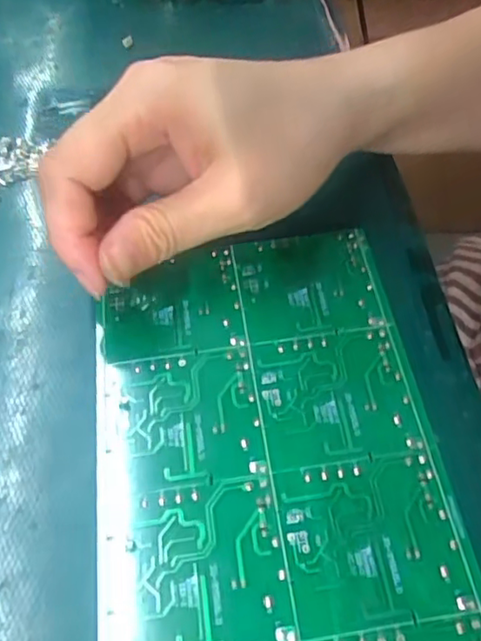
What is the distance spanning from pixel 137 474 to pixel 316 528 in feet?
0.19

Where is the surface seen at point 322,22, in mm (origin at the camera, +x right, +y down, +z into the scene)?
(55, -199, 379)

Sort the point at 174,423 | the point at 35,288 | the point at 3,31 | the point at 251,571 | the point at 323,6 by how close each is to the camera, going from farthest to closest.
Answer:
the point at 323,6, the point at 3,31, the point at 35,288, the point at 174,423, the point at 251,571

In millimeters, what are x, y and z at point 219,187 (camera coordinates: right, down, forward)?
(-7, -45, 195)

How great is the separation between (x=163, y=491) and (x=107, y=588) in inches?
1.18

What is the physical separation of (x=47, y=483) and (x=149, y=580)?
1.80 inches

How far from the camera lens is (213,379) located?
0.21 meters

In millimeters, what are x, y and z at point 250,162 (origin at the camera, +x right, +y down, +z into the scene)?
(3, -51, 189)

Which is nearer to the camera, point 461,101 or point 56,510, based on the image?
point 56,510

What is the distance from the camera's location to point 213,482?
190mm

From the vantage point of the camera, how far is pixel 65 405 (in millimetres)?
208

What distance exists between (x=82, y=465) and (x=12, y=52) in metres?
0.23

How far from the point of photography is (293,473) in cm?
19.1

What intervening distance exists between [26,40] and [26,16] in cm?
1.8

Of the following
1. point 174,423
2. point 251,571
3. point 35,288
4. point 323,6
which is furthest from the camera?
point 323,6

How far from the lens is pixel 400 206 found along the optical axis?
0.27m

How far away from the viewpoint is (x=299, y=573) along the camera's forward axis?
17.7cm

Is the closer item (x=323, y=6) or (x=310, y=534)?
(x=310, y=534)

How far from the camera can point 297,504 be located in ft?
0.61

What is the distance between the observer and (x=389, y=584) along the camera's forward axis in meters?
0.17

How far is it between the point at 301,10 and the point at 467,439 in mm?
288

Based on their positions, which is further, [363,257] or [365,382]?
[363,257]

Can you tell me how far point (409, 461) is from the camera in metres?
0.19
